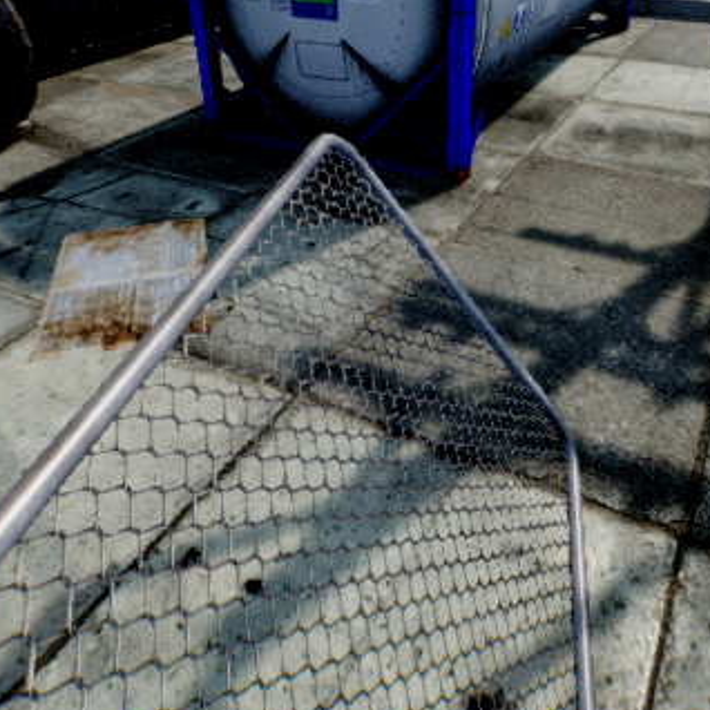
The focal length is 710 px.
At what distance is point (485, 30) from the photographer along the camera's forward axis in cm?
580

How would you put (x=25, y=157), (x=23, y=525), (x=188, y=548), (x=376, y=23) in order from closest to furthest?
1. (x=23, y=525)
2. (x=188, y=548)
3. (x=376, y=23)
4. (x=25, y=157)

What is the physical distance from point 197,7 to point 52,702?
5909 millimetres

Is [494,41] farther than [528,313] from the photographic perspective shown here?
Yes

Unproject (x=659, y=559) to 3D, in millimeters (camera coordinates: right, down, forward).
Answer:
(1311, 846, 3170)

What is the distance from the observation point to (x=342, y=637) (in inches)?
119

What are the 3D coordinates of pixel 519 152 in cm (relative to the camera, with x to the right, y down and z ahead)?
(163, -200, 674)

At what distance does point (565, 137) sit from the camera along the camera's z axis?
702cm

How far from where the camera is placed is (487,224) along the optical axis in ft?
18.4

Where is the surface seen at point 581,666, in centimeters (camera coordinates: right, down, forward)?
(84, 110, 279)

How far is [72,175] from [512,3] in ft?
14.6

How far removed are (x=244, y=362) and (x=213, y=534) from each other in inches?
47.4

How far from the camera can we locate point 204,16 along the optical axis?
6.67m

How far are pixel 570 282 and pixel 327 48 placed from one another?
123 inches

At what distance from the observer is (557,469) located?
3.43 meters

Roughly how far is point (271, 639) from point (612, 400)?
212cm

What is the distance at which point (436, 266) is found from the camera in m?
3.32

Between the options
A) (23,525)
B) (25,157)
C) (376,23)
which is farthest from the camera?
(25,157)

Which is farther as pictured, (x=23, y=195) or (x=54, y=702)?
(x=23, y=195)

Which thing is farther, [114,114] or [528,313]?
[114,114]

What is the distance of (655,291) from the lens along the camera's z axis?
474cm

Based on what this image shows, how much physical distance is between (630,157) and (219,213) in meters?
3.92

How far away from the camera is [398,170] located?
647 cm
